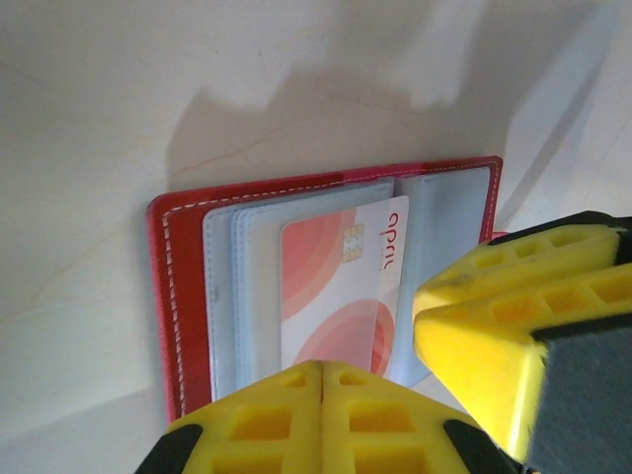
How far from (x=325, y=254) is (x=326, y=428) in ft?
0.18

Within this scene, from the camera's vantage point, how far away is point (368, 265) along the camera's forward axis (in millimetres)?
127

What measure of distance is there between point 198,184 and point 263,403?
5.1cm

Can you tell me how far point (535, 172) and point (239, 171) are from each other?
19.7 centimetres

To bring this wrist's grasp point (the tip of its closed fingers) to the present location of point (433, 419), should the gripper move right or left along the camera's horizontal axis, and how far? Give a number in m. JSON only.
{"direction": "right", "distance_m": 0.018}

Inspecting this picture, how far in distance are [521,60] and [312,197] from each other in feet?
0.46

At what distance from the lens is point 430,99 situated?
140 millimetres

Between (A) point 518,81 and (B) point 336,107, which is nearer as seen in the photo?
(B) point 336,107

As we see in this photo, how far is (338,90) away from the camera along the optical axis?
0.11m

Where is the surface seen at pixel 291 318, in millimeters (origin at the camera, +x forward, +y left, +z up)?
(111, 7, -23)

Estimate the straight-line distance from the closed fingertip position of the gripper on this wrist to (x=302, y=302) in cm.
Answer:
2.5

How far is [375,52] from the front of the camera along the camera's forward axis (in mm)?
117

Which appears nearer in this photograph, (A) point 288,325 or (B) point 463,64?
(A) point 288,325

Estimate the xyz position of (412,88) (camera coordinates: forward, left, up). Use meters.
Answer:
(0.132, -0.033, 0.051)

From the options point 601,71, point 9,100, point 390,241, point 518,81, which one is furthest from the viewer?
point 601,71

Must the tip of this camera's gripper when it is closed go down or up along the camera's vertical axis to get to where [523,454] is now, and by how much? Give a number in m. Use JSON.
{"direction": "down", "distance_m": 0.019}

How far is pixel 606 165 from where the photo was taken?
32.3cm

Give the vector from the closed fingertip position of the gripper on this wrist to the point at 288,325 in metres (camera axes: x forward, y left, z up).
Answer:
(0.017, 0.009, 0.010)

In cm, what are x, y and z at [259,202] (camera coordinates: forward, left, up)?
(9.8, 1.4, 0.8)

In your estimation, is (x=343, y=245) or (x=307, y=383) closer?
(x=307, y=383)

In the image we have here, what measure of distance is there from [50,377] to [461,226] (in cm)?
15.2

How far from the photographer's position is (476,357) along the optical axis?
98 millimetres

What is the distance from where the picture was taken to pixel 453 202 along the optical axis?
0.523ft

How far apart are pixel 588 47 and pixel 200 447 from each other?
0.920 feet

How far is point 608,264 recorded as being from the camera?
0.11 meters

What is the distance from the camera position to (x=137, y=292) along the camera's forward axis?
8.9 cm

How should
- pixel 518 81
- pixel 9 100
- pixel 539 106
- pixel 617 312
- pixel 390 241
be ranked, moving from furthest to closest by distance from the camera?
pixel 539 106 > pixel 518 81 > pixel 390 241 > pixel 617 312 > pixel 9 100
